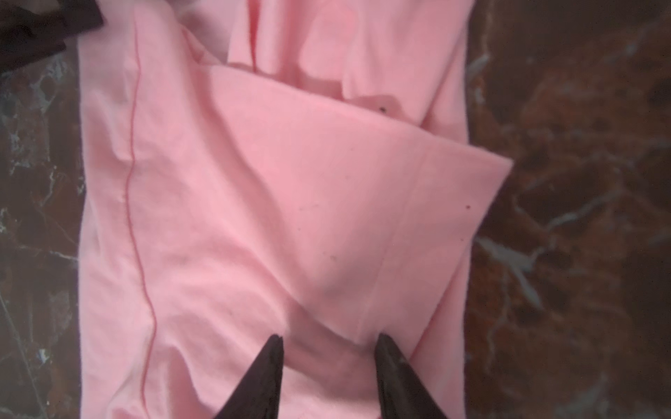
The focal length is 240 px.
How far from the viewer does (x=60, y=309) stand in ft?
0.57

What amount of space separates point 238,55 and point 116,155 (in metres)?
0.09

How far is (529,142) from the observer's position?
0.08 m

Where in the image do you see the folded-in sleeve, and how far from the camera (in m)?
(254,200), 0.103 m

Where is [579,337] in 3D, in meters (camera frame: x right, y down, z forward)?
(0.085, 0.040, 0.079)

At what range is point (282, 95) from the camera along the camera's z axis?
3.89 inches

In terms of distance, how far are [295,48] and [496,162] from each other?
0.292 feet

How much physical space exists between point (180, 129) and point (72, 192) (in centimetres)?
12.3

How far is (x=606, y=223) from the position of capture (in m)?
0.08

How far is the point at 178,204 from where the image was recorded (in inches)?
4.61

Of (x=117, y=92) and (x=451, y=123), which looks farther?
(x=117, y=92)

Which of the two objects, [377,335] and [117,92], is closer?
[377,335]

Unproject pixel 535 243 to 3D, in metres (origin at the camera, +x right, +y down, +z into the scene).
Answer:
(0.073, 0.011, 0.083)

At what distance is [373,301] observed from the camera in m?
0.10

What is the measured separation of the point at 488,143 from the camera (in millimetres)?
87

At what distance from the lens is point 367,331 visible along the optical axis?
0.10 metres

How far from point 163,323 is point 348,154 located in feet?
0.40

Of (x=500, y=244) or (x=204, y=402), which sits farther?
(x=204, y=402)
